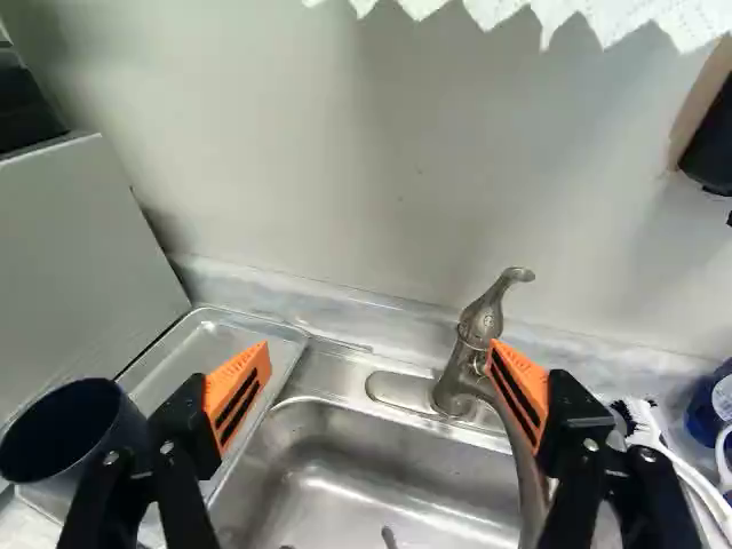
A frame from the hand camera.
Camera distance of the cup at (71,434)? Tell me briefly.

About 24.4 cm from the camera.

Estimate the camera's range to the faucet at (471,344). Tell me briefly.

Looks like 30.6 cm.

Quick one: depth of the metal tray at (211,334)? Tell me briefly.

Its depth is about 50.0 cm.

